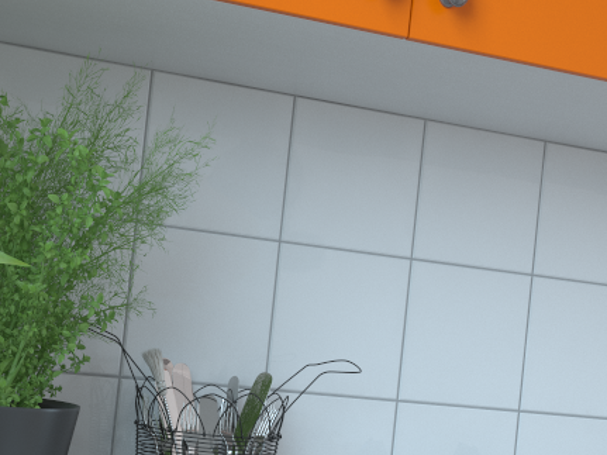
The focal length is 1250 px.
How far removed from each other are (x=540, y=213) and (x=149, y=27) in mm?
662

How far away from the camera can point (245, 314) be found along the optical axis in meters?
1.55

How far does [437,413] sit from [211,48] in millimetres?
585

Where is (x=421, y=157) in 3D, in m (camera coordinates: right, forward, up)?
(0.16, 1.65, 0.09)

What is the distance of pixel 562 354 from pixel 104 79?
28.6 inches

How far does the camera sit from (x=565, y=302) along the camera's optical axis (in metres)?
1.73

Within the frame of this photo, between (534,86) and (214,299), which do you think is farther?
(214,299)

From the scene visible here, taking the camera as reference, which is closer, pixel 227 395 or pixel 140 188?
pixel 140 188

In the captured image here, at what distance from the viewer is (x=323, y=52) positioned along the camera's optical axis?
134 cm

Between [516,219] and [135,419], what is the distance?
588 mm

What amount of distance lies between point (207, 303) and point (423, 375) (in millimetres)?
313

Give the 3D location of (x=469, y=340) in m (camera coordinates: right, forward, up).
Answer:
(0.22, 1.67, -0.15)

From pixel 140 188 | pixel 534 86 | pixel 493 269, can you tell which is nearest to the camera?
pixel 140 188

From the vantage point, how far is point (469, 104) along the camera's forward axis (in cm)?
154

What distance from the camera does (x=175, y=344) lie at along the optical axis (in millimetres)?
1509

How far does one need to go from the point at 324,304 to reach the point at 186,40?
411 millimetres

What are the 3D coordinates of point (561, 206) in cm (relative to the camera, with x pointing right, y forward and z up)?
(36, 173, 3)

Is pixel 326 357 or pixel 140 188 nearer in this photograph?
pixel 140 188

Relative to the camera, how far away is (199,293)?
152cm

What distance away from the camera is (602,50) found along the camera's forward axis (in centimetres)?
133

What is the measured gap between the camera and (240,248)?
5.08 ft

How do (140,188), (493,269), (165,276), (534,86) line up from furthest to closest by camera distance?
(493,269)
(165,276)
(534,86)
(140,188)

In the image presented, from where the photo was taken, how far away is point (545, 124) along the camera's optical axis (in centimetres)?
162
